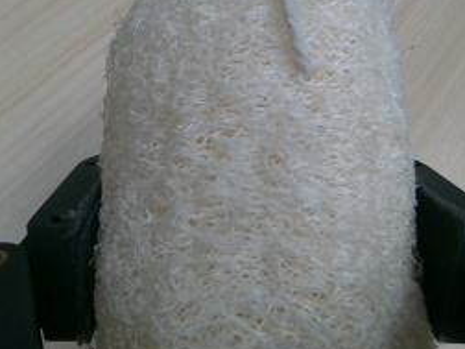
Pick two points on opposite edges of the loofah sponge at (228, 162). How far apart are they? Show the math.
True size ≈ 5.8 cm
Endpoints: (102, 162), (412, 162)
Apparent size = 412 − 102 = 310 px
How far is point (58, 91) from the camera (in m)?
0.166
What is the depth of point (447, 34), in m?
0.190
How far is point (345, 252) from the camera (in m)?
0.062
